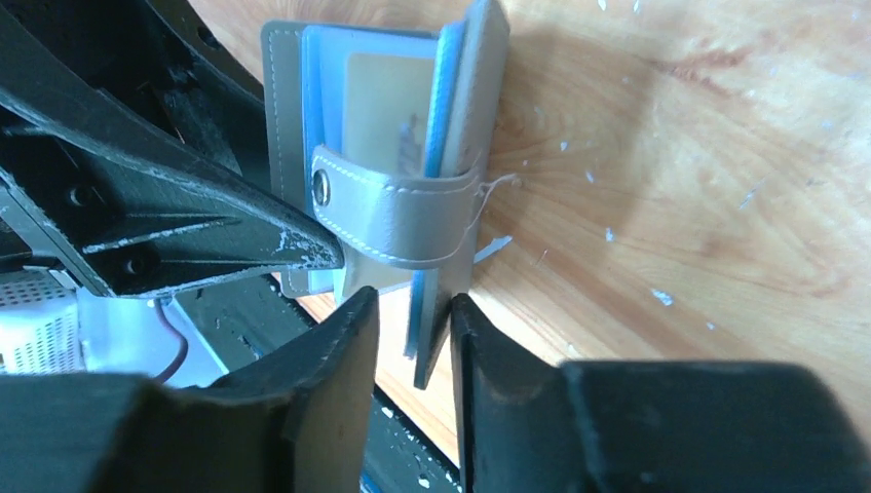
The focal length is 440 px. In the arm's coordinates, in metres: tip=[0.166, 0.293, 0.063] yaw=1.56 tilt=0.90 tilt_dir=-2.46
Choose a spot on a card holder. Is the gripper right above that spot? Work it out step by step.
Card holder: at (382, 97)
Spot straight below the gripper: (490, 266)
Error right in the picture ~ -0.001 m
Error up in the picture ~ 0.064 m
Picture right, in the arm's axes = (cos(yaw), sin(yaw)) = (cos(1.56), sin(1.56)) = (0.011, 1.000)
Picture up, in the arm's axes = (-sin(yaw), cos(yaw)) = (-1.000, 0.011)
Move = error right * picture right + error up * picture up = -0.001 * (0.011, 1.000) + 0.064 * (-1.000, 0.011) = (-0.064, 0.000) m
Goal = tip + move = (0.166, 0.293) + (-0.064, 0.000) = (0.102, 0.293) m
Distance to move = sqrt((-0.064)**2 + 0.000**2) = 0.064 m
Lined up (within 0.02 m)? 0.064 >= 0.02, so no
